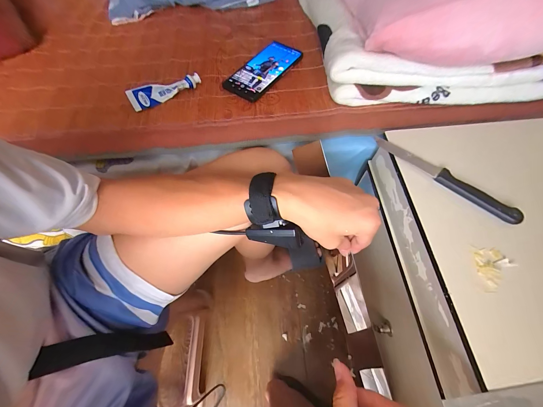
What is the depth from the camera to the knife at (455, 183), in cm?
29.4
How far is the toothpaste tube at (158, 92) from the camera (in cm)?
41.7
